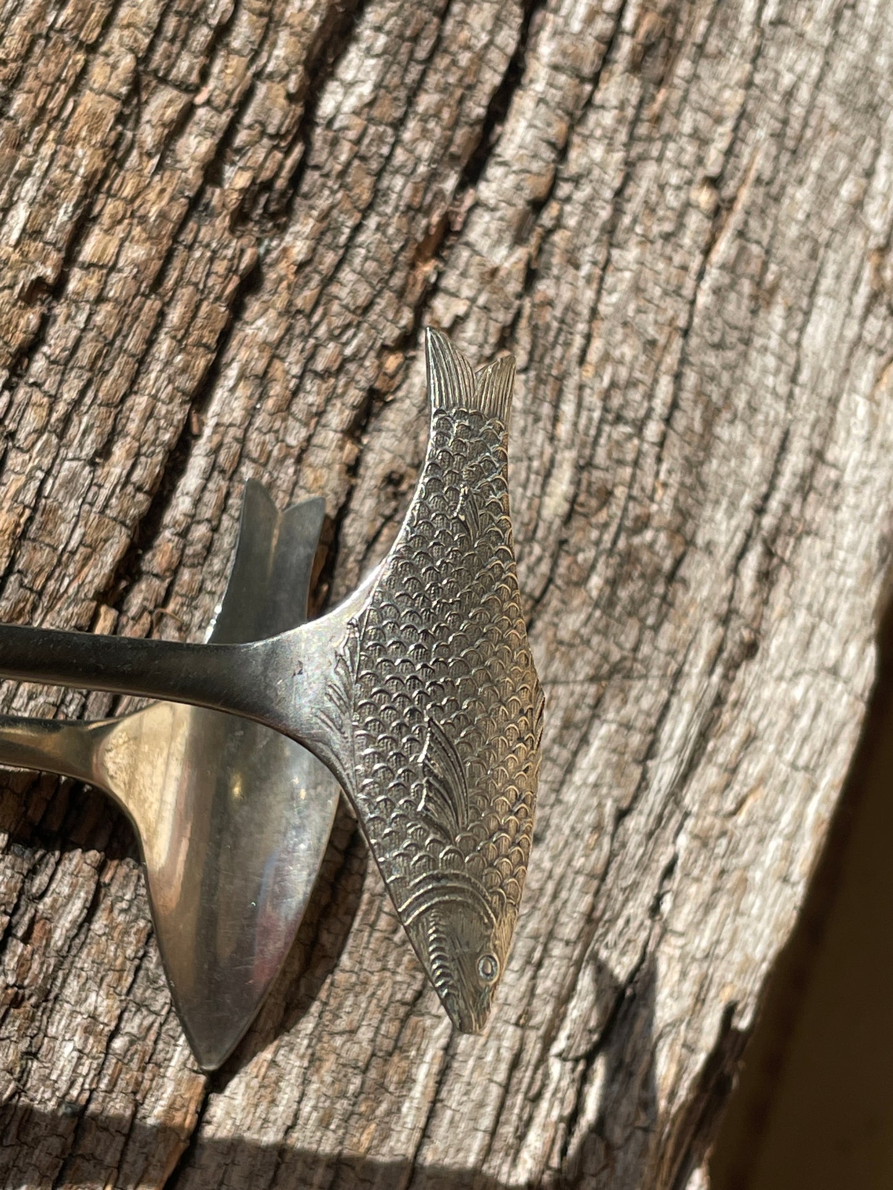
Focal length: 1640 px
1. Calculate the distance from the silver fish-shaped server at (448, 698) to the fish tail fin at (467, 381). Give it in centimeters.
2.2 centimetres
